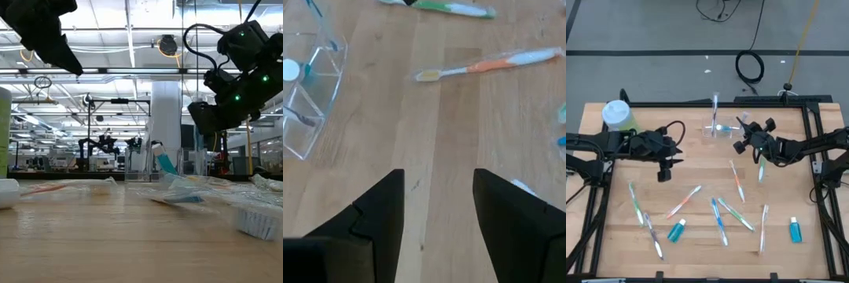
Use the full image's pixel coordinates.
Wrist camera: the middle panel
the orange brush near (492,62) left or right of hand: Right.
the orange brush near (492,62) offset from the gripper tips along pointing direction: 27 cm.
